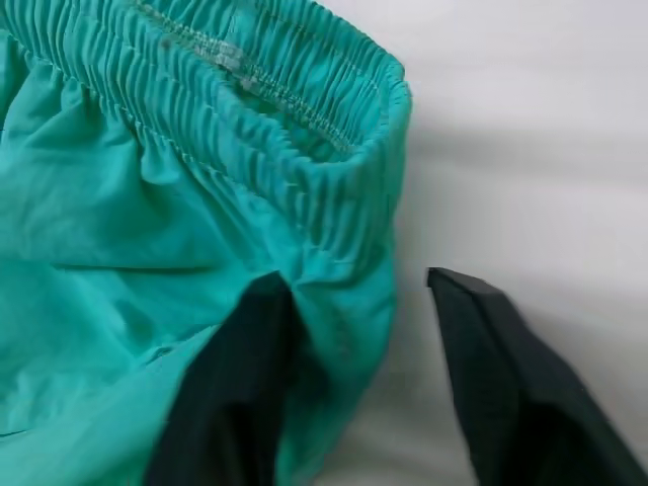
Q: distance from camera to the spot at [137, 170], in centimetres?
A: Roughly 10.5 cm from the viewpoint.
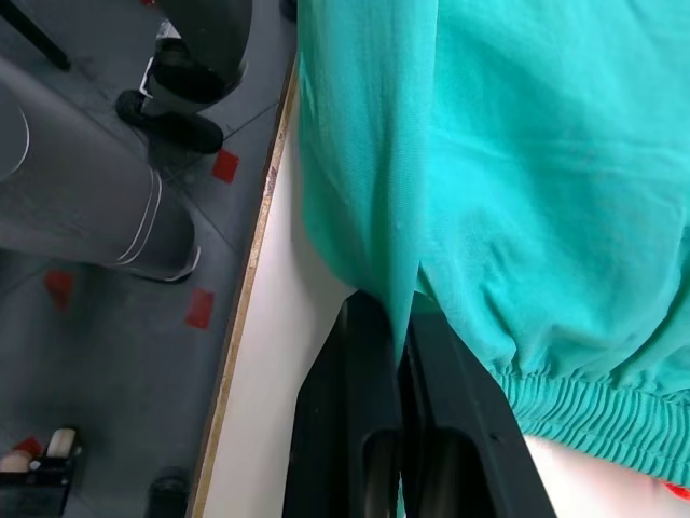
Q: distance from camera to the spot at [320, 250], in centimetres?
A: Roughly 11.2 cm from the viewpoint.
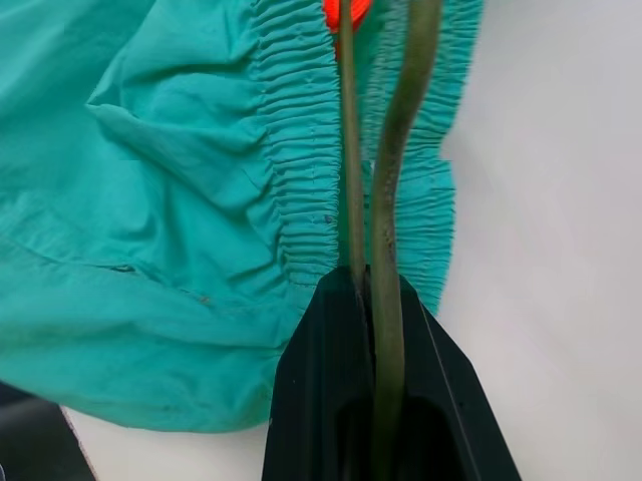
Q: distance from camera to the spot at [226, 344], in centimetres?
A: Roughly 10.2 cm from the viewpoint.
